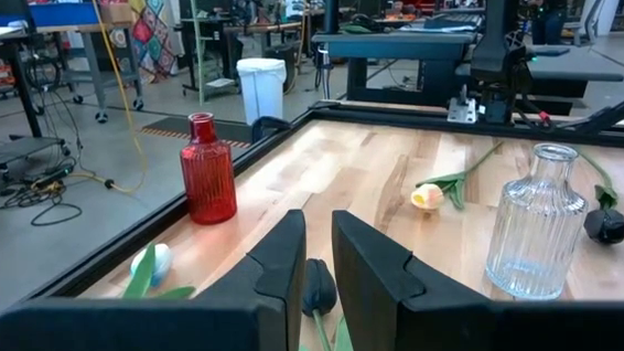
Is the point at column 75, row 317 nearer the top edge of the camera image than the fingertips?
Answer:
No.
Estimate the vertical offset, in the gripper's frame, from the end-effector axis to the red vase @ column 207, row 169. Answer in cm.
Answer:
The TCP, moving up or down in gripper coordinates to center on the red vase @ column 207, row 169, needs to go 9.0 cm down.
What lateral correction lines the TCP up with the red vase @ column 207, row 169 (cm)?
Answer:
Compared with the fingertips, the red vase @ column 207, row 169 sits off to the side by 10.0 cm left.
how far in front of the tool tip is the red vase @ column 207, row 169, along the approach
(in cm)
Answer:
Only counting the approach direction, the red vase @ column 207, row 169 is forward of the fingertip plane by 28.0 cm.
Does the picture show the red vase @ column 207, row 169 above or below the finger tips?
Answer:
In the picture, the red vase @ column 207, row 169 is above the finger tips.
